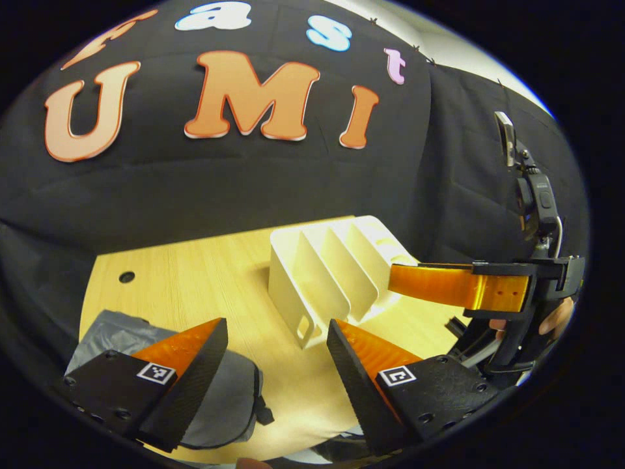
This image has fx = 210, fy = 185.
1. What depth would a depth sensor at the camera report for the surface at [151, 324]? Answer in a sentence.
The camera is separated from the surface at [151, 324] by 34.9 cm.
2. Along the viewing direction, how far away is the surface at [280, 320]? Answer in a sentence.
From the lens, the surface at [280, 320] is about 46.8 cm away.
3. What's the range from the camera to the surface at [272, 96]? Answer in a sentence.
The distance from the camera to the surface at [272, 96] comes out to 48.2 cm.
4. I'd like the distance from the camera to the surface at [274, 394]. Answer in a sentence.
The camera depth at the surface at [274, 394] is 28.8 cm.
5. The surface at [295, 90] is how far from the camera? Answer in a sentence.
The estimated depth of the surface at [295, 90] from the camera is 50.1 cm.
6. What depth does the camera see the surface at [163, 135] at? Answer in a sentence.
The camera sees the surface at [163, 135] at a depth of 40.3 cm.
